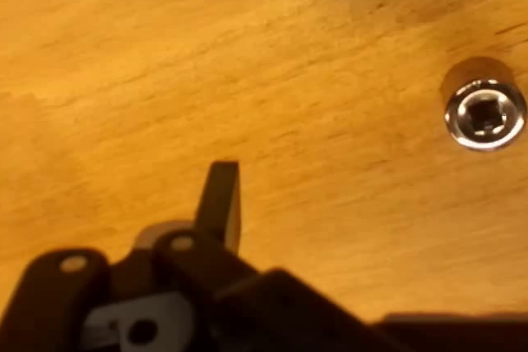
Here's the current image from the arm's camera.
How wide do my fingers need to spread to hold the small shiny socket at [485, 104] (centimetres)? 2.5 cm
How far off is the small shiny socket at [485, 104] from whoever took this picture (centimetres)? 19.9 cm
